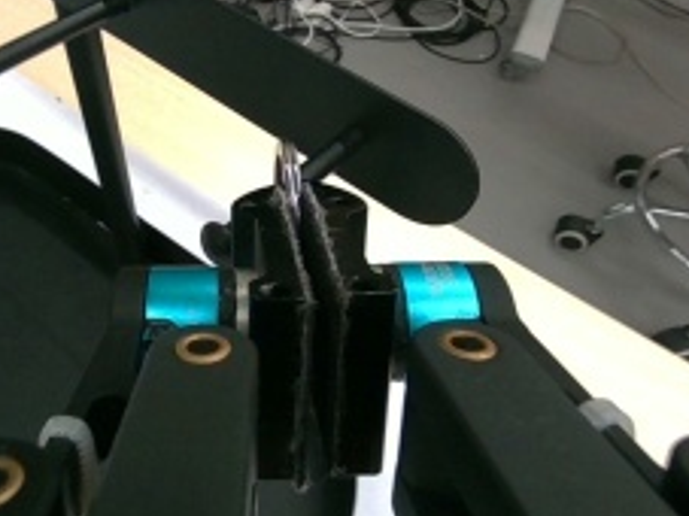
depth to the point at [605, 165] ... 145.2cm.
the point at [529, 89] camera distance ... 154.7cm.
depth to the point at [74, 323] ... 29.1cm.
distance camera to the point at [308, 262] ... 9.3cm.
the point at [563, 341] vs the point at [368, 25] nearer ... The point at [563, 341].
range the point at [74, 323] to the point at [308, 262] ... 23.3cm.
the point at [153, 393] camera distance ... 6.2cm.
